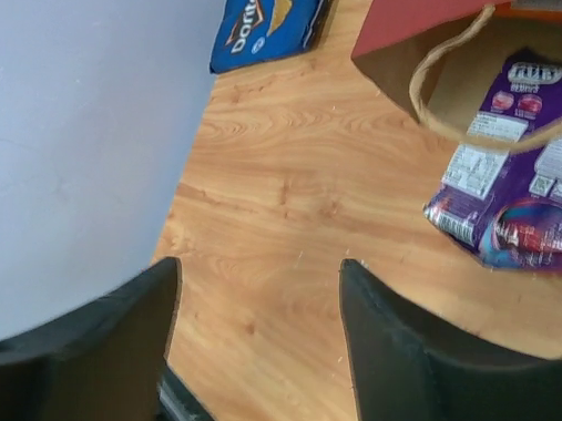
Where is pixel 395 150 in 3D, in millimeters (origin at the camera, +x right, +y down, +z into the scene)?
(112, -59, 423)

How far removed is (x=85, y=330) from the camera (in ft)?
0.273

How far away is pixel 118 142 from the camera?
77.6 centimetres

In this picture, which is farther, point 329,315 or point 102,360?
point 329,315

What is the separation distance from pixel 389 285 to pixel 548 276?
0.416ft

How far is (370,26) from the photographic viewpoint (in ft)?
0.962

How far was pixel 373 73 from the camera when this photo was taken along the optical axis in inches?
12.83

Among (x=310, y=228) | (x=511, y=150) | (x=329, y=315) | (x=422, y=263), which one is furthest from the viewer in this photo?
(x=310, y=228)

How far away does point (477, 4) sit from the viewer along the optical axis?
200 mm

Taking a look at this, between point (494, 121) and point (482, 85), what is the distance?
0.054m

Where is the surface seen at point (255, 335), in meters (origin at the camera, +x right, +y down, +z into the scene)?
(-0.029, 0.144, 0.498)

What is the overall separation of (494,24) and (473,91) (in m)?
0.061

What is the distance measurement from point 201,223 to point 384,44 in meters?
0.472

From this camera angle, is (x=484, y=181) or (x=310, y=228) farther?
(x=310, y=228)

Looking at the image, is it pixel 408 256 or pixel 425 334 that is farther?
pixel 408 256

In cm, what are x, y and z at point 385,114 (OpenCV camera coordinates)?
(10.8, -9.9, 44.8)

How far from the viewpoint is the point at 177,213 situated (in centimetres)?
75.8

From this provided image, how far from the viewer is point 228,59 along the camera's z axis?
0.747 m

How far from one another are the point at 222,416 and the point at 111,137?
0.514m

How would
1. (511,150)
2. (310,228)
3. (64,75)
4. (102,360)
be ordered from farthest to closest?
(64,75), (310,228), (511,150), (102,360)

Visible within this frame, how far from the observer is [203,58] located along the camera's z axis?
84.6 cm

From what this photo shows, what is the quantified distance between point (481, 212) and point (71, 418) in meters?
0.296

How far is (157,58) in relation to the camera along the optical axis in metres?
0.796
